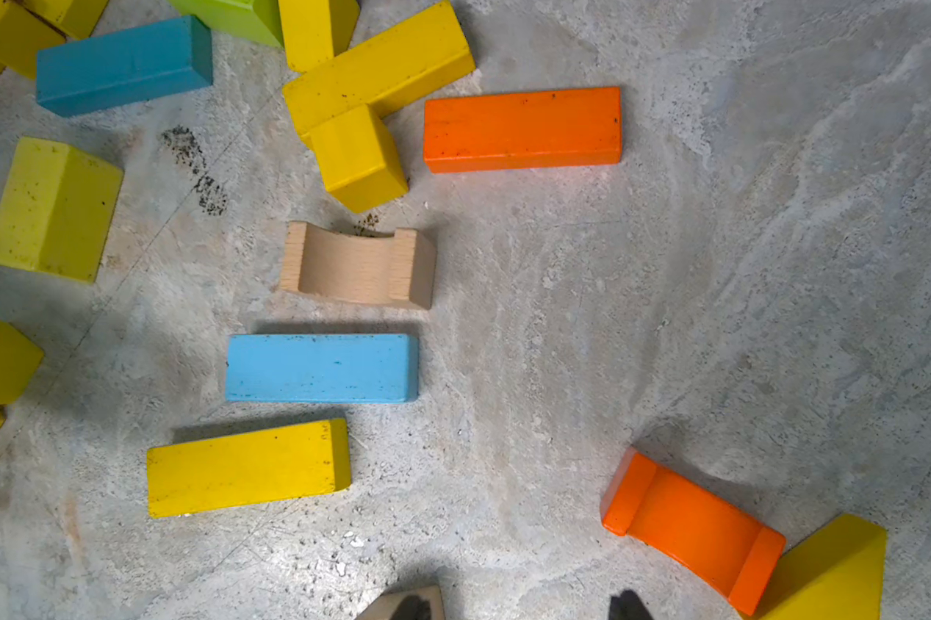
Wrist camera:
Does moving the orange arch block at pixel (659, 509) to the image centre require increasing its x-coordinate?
no
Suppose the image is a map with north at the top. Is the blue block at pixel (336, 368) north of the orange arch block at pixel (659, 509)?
yes
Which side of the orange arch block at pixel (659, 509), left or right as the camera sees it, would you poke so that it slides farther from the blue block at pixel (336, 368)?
left
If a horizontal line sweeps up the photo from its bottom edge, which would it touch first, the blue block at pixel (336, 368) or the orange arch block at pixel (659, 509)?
the orange arch block
